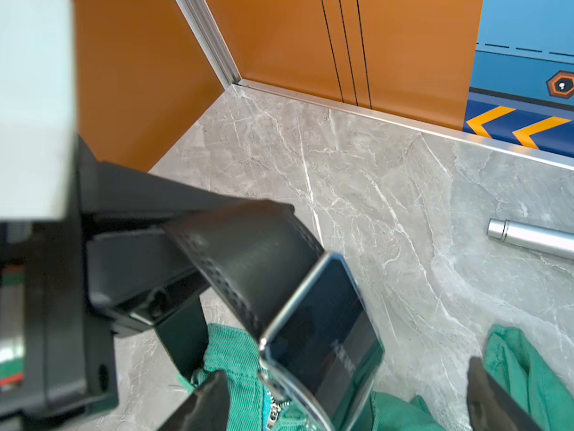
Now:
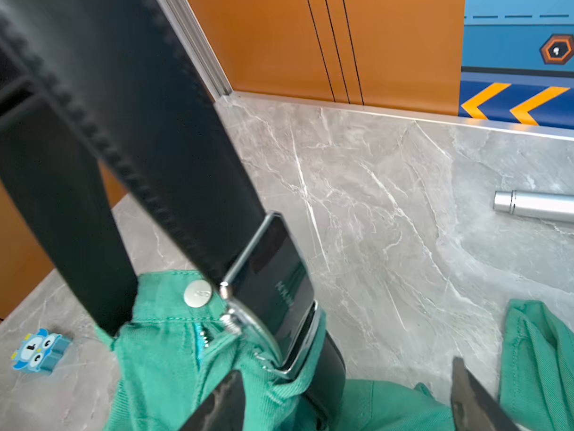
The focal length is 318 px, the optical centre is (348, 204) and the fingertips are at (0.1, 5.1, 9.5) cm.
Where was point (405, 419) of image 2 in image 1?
out of view
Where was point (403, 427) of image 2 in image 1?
out of view
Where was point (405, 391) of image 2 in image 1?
[400, 404]
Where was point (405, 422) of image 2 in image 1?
out of view
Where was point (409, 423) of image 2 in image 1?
out of view
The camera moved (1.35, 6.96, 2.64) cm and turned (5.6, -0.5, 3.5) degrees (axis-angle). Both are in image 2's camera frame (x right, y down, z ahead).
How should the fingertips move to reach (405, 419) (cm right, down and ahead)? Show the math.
Same point in image 1: out of view, so can't triangulate
Estimated depth ~ 28.7 cm
Right of the camera ~ 5.2 cm
Down from the camera ~ 18.2 cm
Offset = (right, down, depth) - fingertips = (5.2, 18.2, 28.7) - (0.1, 5.1, 9.5) = (5.1, 13.1, 19.2) cm
Between the fingers? no
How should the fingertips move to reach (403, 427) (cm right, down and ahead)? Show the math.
Same point in image 1: out of view, so can't triangulate
Estimated depth ~ 28.3 cm
Right of the camera ~ 4.9 cm
Down from the camera ~ 18.5 cm
Offset = (right, down, depth) - fingertips = (4.9, 18.5, 28.3) - (0.1, 5.1, 9.5) = (4.8, 13.4, 18.8) cm
Between the fingers? no
